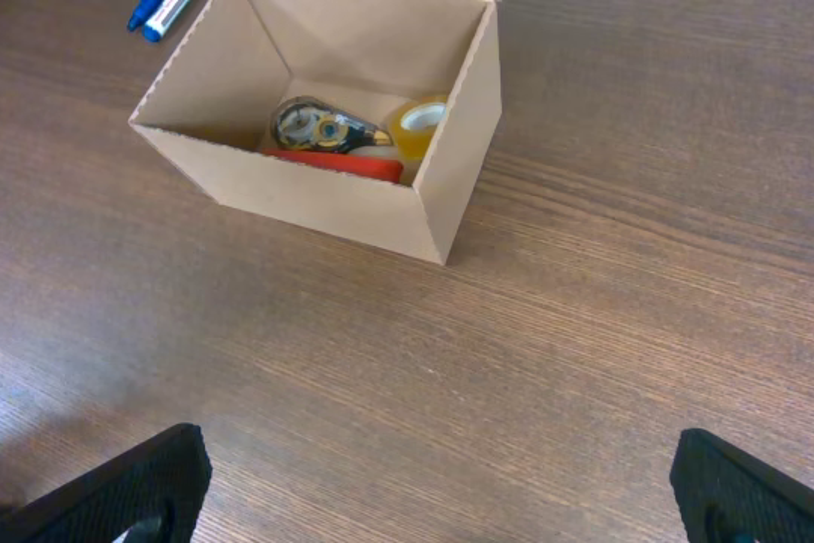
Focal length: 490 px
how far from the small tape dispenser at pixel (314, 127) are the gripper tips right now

33.9 centimetres

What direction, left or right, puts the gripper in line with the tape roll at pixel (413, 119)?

left

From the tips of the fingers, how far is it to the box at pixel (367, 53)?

33.6 centimetres

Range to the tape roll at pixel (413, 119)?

36.2 centimetres

